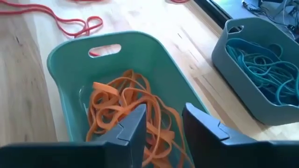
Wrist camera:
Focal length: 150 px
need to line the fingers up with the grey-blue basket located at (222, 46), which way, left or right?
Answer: right
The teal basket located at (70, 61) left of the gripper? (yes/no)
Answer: Yes.
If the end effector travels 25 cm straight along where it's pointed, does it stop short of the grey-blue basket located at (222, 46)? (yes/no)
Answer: No.
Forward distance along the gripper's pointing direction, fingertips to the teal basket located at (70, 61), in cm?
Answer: 4.4
